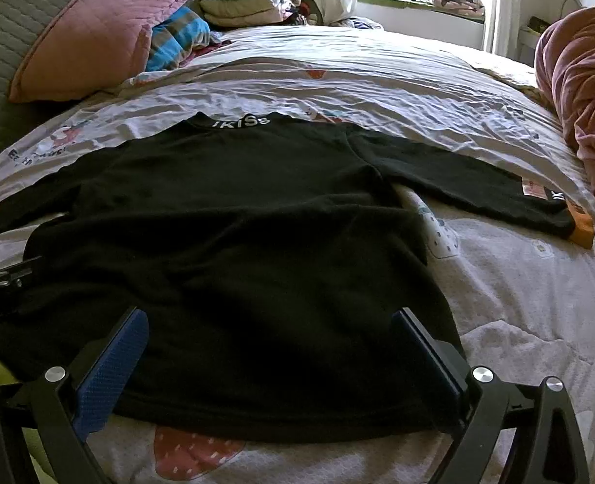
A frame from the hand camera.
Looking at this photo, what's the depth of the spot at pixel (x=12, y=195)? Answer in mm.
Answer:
341 millimetres
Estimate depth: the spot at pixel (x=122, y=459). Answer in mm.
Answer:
128 millimetres
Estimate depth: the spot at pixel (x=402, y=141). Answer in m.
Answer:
0.405 metres
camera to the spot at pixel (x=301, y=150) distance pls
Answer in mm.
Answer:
391 millimetres
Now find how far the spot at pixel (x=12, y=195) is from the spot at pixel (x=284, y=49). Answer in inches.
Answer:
37.5 inches
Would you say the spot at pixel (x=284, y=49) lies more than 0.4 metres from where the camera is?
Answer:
yes
